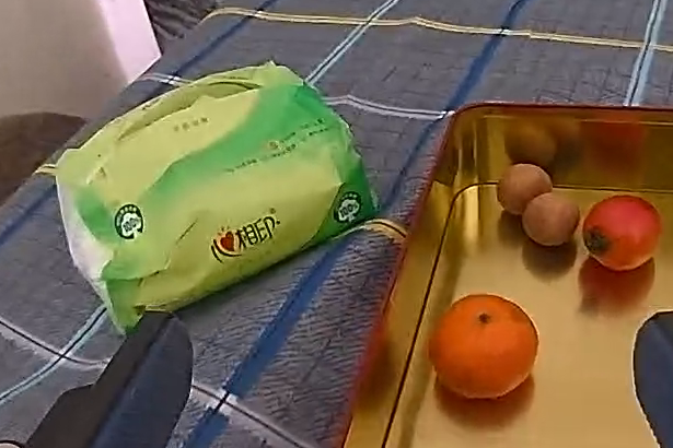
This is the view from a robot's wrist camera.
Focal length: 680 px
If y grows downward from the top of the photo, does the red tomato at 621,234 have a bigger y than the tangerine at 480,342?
no

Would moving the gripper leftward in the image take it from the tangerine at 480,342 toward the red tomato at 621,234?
no

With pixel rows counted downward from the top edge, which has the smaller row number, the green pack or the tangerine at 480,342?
the green pack

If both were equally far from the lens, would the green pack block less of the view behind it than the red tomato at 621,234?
no

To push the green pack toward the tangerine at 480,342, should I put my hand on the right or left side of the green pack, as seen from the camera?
left

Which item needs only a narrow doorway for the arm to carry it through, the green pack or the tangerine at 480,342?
the tangerine

